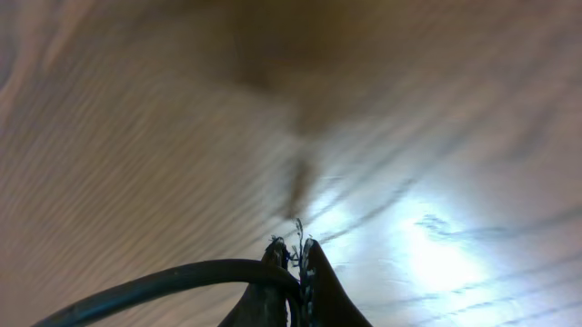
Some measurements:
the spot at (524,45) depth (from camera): 11.5 centimeters
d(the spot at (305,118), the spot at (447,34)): 6.8 centimeters
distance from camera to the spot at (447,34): 11.8 centimeters
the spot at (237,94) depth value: 14.1 centimeters
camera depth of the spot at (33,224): 19.2 centimeters
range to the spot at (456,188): 13.9 centimeters
